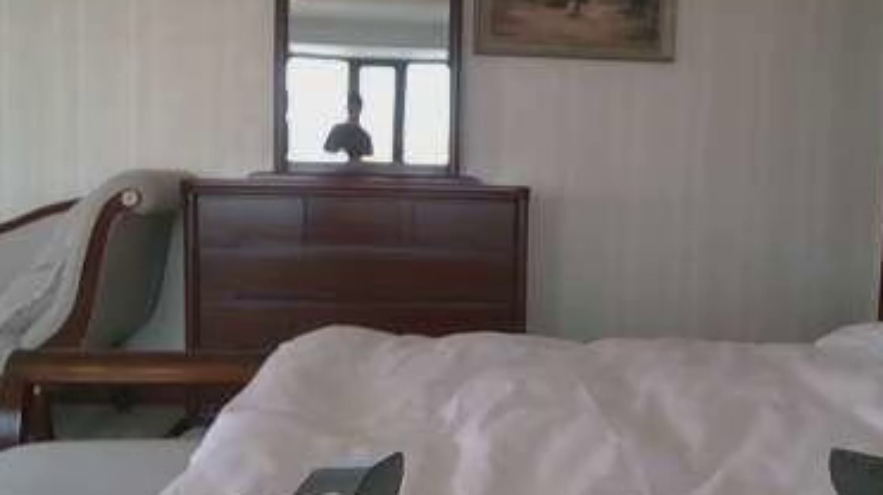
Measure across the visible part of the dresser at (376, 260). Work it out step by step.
True span ~ 113.0 cm
Edges: (187, 264), (525, 258)
Apparent span = sqrt((525 - 187)**2 + (264 - 258)**2) = 338 px
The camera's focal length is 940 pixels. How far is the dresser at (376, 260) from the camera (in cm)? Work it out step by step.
Distance = focal length * true span / apparent span = 940 * 113.0 / 338 = 314.3 cm
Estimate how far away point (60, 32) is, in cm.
343.5
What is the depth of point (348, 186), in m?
3.180
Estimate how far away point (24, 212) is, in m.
3.445
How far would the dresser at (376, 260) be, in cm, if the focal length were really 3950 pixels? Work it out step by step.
Distance = focal length * true span / apparent span = 3950 * 113.0 / 338 = 1320.6 cm
